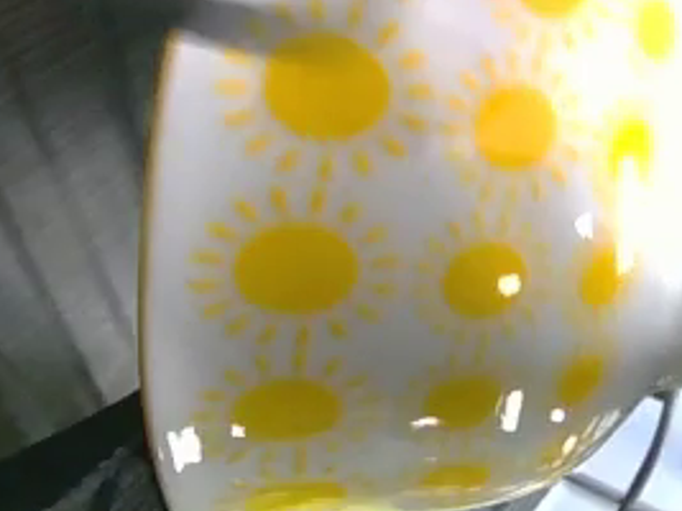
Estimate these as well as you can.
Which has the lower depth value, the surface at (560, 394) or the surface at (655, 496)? surface at (560, 394)
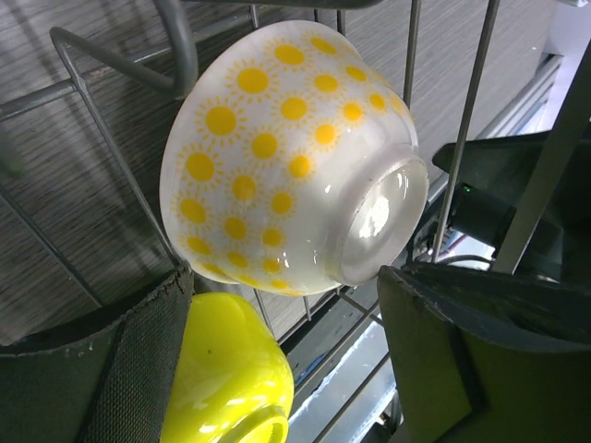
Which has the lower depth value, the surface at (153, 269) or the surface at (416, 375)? surface at (416, 375)
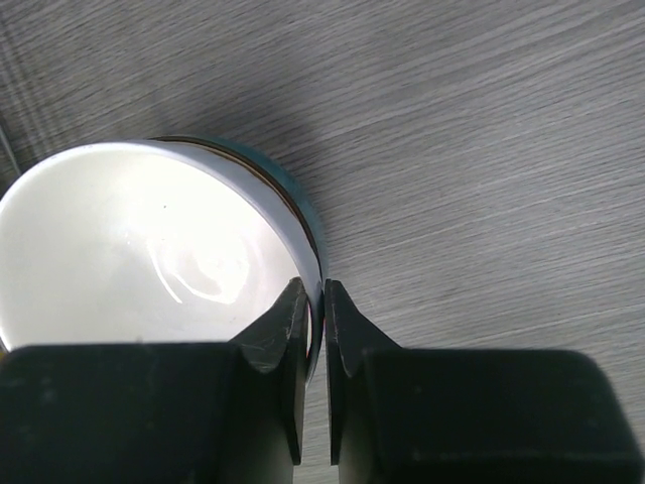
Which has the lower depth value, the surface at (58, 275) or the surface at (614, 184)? surface at (58, 275)
